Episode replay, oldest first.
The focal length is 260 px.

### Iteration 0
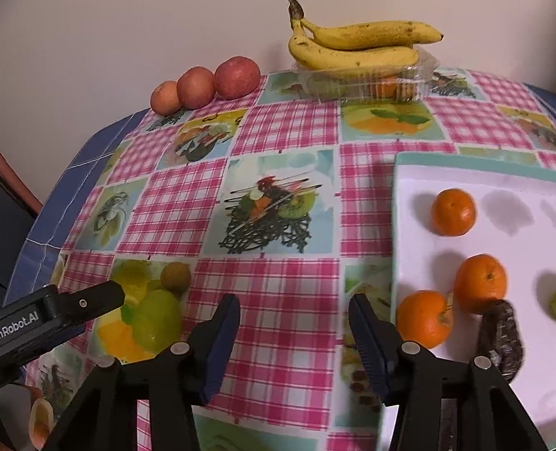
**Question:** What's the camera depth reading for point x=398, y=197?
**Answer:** About 19.2 cm.

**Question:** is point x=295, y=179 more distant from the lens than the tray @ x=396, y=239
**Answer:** Yes.

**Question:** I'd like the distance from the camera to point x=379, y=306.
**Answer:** About 15.5 cm.


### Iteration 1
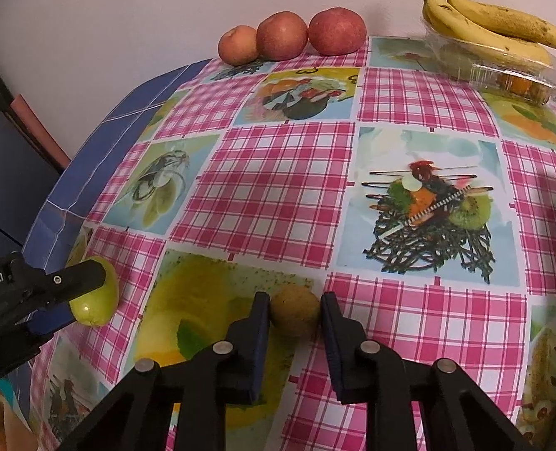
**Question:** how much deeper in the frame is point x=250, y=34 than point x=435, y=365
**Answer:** About 24.2 cm.

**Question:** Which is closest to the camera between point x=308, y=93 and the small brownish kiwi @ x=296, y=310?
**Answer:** The small brownish kiwi @ x=296, y=310.

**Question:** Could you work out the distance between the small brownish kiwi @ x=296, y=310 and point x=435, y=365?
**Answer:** About 6.2 cm.


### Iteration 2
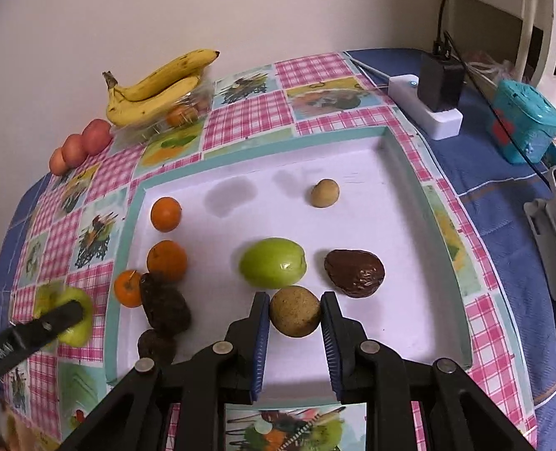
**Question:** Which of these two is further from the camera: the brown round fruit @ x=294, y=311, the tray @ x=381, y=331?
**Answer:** The tray.


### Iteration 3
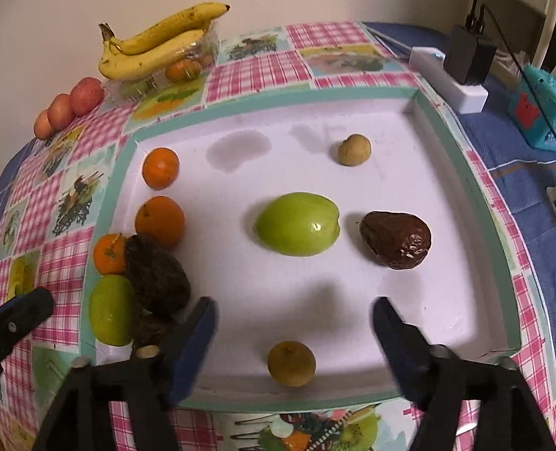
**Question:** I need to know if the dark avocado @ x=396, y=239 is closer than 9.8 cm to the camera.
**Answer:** No.

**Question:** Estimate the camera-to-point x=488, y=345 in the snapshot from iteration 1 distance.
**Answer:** About 8.5 cm.


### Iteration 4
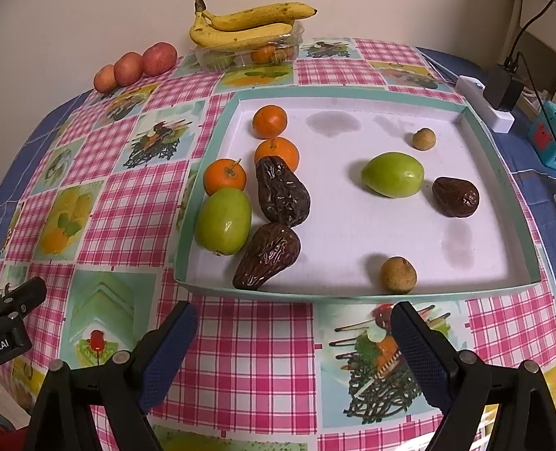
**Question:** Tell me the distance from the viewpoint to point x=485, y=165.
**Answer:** About 20.5 cm.

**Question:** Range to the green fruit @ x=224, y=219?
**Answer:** About 17.2 cm.

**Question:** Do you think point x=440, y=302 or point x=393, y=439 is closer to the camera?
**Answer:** Point x=393, y=439.

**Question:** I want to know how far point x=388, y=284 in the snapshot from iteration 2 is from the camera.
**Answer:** About 17.8 cm.

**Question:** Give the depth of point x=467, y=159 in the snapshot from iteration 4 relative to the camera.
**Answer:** About 22.0 cm.

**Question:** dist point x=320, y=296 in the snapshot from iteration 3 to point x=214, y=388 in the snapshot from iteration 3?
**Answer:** About 9.0 cm.

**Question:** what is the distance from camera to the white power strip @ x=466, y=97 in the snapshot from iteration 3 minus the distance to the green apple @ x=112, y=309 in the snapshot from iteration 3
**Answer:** About 6.1 cm.

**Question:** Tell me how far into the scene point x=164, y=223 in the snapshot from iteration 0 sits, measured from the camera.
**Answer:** About 25.6 cm.

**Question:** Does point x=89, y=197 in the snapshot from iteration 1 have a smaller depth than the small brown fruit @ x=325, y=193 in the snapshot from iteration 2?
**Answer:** No.

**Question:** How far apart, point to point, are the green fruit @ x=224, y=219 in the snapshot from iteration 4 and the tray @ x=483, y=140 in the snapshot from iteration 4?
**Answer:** About 28.2 cm.

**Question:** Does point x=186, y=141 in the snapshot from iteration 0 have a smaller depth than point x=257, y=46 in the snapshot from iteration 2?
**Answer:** Yes.

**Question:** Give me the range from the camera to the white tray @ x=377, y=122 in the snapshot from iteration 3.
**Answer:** About 20.8 cm.

